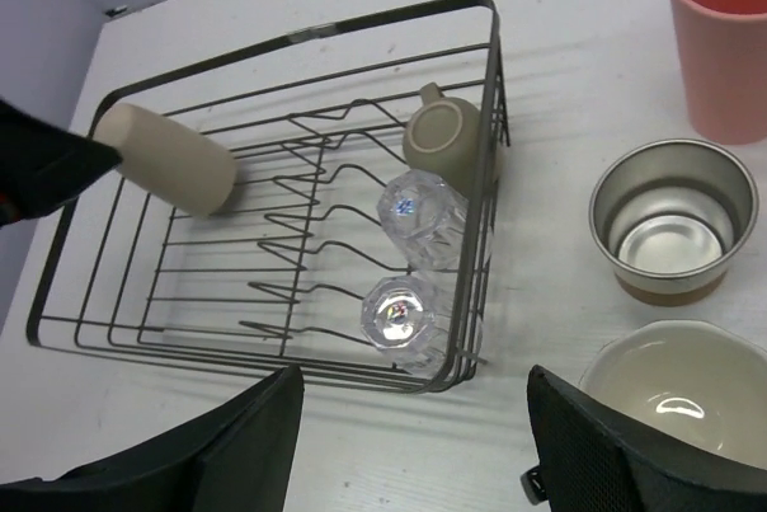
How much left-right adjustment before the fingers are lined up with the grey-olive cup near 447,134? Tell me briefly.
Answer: Just about 0.021 metres right.
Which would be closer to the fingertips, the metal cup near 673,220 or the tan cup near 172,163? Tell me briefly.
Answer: The metal cup — that one's closer.
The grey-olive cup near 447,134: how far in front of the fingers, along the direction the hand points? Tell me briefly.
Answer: 0.205 metres along the approach axis.
